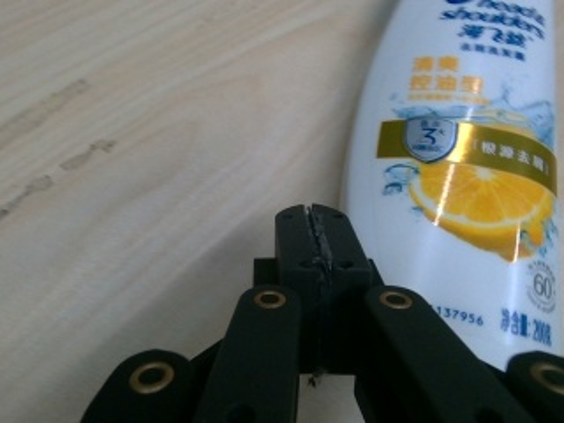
Given the surface at (376, 99) and the surface at (522, 316), the farther one from the lens is the surface at (376, 99).
Of the wooden table near (78, 177) and the surface at (268, 30), nearest the camera position is the wooden table near (78, 177).
distance from the wooden table near (78, 177) to the surface at (20, 92) is roughly 4.1 cm
The depth of the surface at (252, 166) is 13.3 cm.
Measured in 3D, the distance from the surface at (522, 316) to the surface at (14, 207) is 15.2 cm.
The estimated distance from the surface at (252, 166) to the surface at (89, 159) is 5.5 cm.
Measured from the camera, the surface at (20, 92) is 13.2 cm away.
The surface at (14, 207) sits 11.8 cm from the camera.
